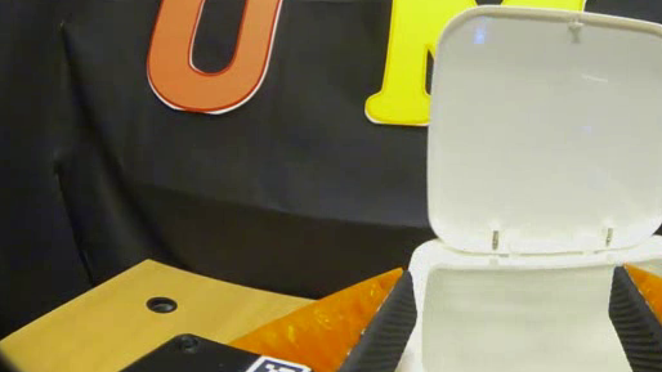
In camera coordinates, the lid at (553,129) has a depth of 0.227 meters.
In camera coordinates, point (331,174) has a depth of 0.604 meters.
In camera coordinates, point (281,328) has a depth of 0.121 meters.
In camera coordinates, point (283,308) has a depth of 0.618 meters.
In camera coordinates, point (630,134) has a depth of 0.210 meters.
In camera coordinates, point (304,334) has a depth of 0.119 meters.
